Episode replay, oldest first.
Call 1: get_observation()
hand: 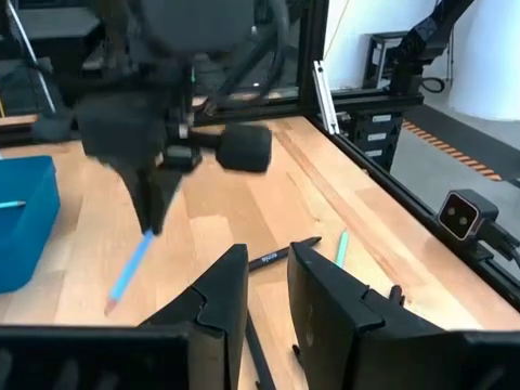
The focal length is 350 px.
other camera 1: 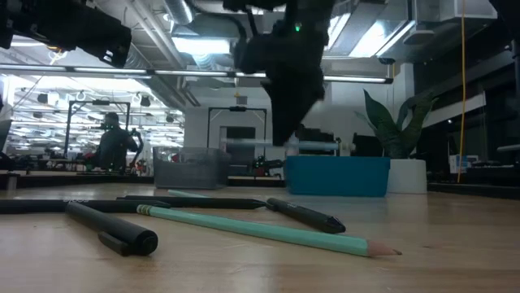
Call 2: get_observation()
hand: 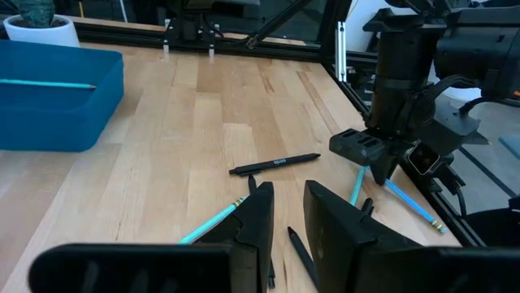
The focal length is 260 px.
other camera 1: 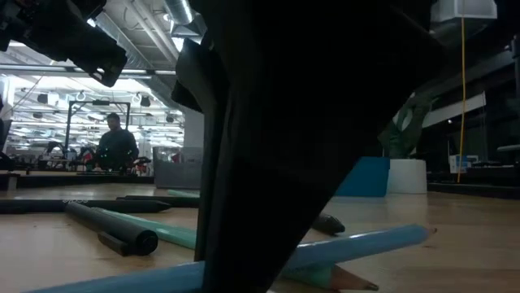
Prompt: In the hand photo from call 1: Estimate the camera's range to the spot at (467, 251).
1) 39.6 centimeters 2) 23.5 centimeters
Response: 1)

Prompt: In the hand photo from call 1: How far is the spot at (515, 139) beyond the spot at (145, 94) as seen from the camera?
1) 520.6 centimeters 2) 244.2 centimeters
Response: 2)

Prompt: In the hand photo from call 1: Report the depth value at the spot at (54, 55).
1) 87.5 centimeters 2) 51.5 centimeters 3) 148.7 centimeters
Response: 1)

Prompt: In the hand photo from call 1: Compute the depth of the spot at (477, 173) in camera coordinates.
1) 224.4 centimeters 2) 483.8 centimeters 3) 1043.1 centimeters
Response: 1)

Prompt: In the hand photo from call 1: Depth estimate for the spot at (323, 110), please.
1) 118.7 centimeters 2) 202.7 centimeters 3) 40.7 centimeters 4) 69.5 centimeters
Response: 4)

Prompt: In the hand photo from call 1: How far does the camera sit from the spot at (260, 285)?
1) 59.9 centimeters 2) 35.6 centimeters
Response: 2)

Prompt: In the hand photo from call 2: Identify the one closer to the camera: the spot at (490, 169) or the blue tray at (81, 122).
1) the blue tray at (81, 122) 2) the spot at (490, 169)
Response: 1)

